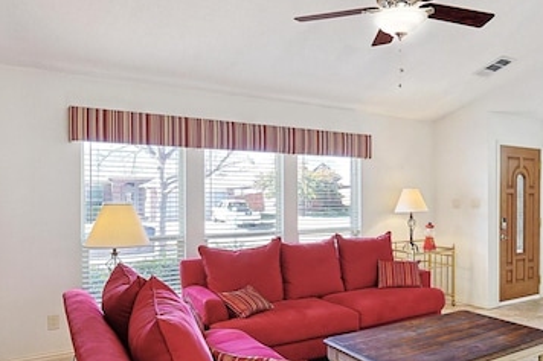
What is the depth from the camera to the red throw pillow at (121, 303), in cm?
218.0
